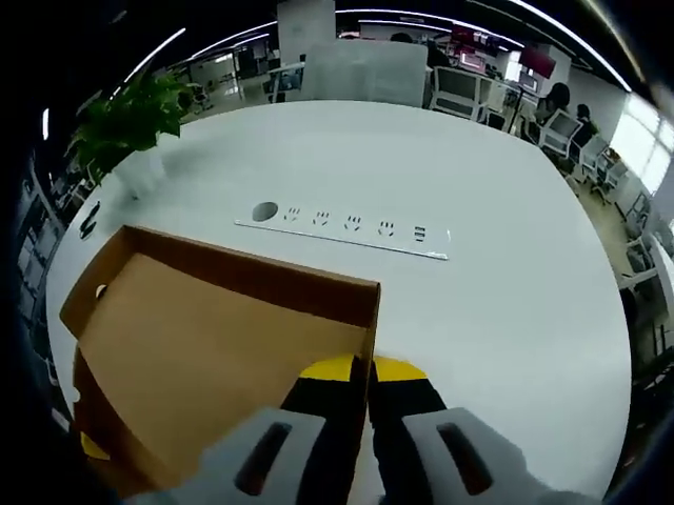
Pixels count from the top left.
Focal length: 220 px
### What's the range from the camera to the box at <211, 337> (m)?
The box at <211, 337> sits about 0.128 meters away.

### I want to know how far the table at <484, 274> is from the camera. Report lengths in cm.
Estimated at 23.1 centimeters.

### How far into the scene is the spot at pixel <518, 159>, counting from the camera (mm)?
That's 431 millimeters.

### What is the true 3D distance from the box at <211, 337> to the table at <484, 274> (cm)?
About 28.2 centimeters.

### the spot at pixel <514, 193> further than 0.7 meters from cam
no

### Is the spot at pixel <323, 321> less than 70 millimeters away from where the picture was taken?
no

